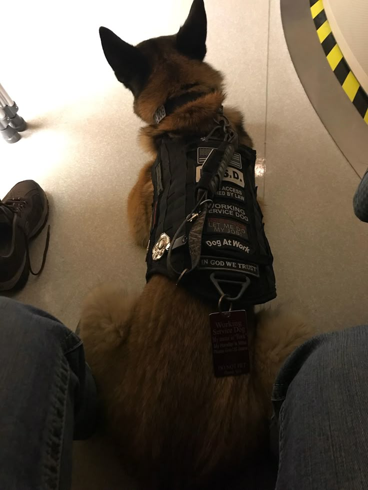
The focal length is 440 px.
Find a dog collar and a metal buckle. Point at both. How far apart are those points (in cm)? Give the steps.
Dog collar: pixel (176, 104), depth ≈ 89.7 cm
Metal buckle: pixel (229, 282), depth ≈ 69.2 cm
Gap across the image ≈ 35.8 cm
Depth gap = 89.7 − 69.2 = 20.5 cm
Distance = √(gap across the image² + depth gap²) = √(35.8² + 20.5²) = 41.3 cm
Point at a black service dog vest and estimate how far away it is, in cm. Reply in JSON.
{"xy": [218, 229], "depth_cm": 71.9}
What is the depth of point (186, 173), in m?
0.781
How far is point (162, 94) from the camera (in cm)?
90.2
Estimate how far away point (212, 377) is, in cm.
64.6
